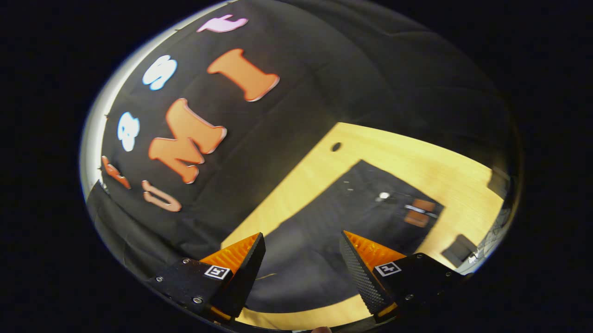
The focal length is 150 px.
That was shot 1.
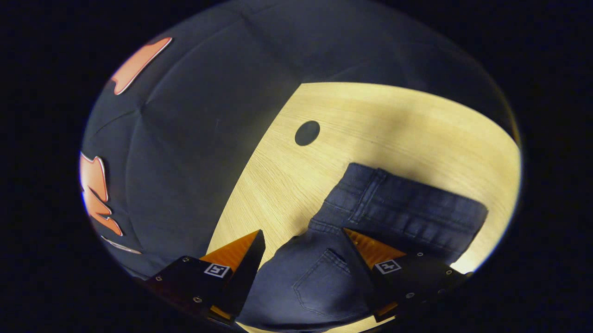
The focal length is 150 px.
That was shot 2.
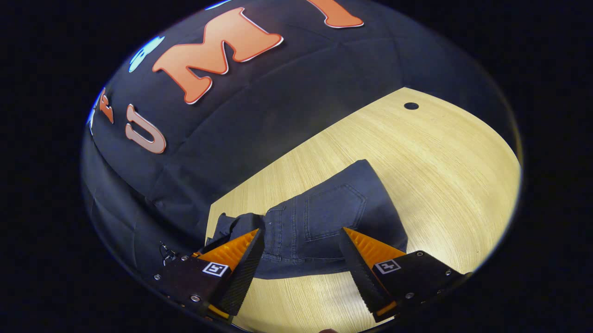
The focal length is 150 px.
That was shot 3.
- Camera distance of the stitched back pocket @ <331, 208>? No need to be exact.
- The stitched back pocket @ <331, 208> appears at a camera distance of 10 inches.
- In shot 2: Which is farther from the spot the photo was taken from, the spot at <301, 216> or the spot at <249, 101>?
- When the spot at <301, 216> and the spot at <249, 101> are compared by camera distance, the farther is the spot at <249, 101>.
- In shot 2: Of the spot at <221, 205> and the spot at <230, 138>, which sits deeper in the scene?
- Between the spot at <221, 205> and the spot at <230, 138>, the object deeper in the scene is the spot at <221, 205>.
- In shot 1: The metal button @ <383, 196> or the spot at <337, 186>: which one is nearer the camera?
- Measured from the camera, the closer of the metal button @ <383, 196> and the spot at <337, 186> is the metal button @ <383, 196>.
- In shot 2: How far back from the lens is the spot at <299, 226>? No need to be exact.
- The depth of the spot at <299, 226> is 9 inches.
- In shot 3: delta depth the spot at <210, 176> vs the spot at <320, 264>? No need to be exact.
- The depth of the spot at <210, 176> exceeds that of the spot at <320, 264> by 16 inches.
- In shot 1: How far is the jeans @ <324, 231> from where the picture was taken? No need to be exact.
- The depth at the jeans @ <324, 231> is 15 inches.
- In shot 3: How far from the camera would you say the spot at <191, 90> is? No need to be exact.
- The spot at <191, 90> is at a depth of 12 inches.
